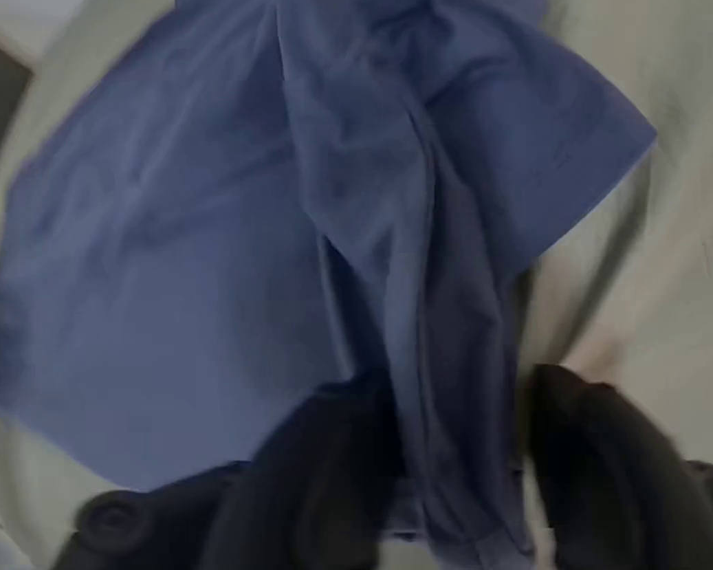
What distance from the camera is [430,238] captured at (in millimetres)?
106

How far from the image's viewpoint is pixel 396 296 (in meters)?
0.11

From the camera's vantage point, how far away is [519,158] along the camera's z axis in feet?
0.34

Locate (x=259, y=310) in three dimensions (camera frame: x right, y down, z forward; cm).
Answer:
(-3.5, 1.0, 13.9)

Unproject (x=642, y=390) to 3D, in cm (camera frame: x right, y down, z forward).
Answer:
(7.2, 3.2, 8.2)

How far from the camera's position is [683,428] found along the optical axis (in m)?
0.07

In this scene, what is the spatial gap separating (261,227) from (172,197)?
0.06 meters

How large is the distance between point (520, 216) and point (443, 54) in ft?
0.21

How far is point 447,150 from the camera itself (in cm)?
11.4

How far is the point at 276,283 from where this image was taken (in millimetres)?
137

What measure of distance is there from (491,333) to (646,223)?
5.5 cm

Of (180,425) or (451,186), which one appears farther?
(180,425)

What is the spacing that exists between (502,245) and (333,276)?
0.05 metres

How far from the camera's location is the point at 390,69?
122mm

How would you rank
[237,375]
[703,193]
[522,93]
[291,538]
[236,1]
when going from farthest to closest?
[236,1] → [237,375] → [522,93] → [703,193] → [291,538]

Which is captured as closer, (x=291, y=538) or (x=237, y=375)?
(x=291, y=538)

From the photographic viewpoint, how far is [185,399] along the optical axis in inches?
5.89

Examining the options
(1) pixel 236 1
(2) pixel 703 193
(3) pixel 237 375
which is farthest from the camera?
(1) pixel 236 1

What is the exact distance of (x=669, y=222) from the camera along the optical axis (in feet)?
0.27

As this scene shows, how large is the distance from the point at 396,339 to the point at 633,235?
73 millimetres

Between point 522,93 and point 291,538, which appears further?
point 522,93

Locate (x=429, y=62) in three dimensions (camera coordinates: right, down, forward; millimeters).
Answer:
(23, -77, 119)

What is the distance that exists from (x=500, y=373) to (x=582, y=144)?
71 mm
